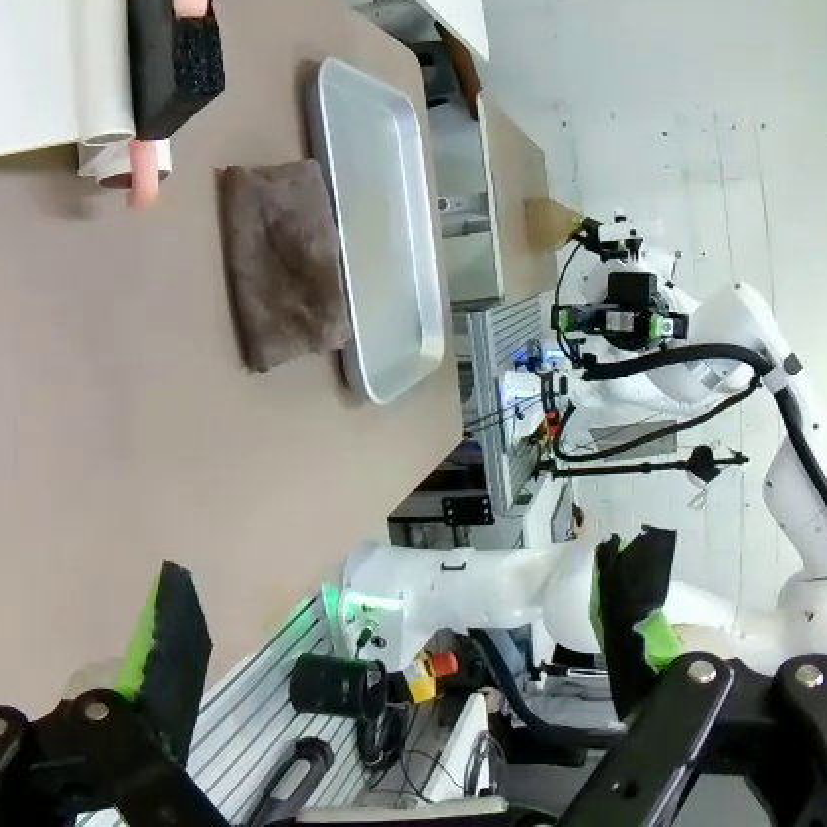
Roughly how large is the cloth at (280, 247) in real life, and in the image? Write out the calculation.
Physical size: about 15.9 cm
Edge pixels: (270, 169), (296, 357)
Apparent size = sqrt((296 - 270)^2 + (357 - 169)^2) = 190 px
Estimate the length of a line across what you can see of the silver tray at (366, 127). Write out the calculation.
Physical size: about 37.4 cm
Edge pixels: (356, 70), (405, 392)
Apparent size = sqrt((405 - 356)^2 + (392 - 70)^2) = 326 px
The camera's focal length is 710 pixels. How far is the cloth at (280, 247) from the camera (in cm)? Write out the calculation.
Depth = focal length * physical size / apparent size = 710 * 15.9 / 190 = 59.4 cm
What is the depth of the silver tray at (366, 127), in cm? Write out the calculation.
Depth = focal length * physical size / apparent size = 710 * 37.4 / 326 = 81.5 cm
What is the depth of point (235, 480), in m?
0.526
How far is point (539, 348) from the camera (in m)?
2.739
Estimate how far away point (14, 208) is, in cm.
33.3
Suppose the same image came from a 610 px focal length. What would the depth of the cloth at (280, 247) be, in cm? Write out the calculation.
Depth = focal length * physical size / apparent size = 610 * 15.9 / 190 = 51.0 cm
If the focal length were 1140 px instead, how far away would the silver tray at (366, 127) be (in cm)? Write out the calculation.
Depth = focal length * physical size / apparent size = 1140 * 37.4 / 326 = 130.8 cm
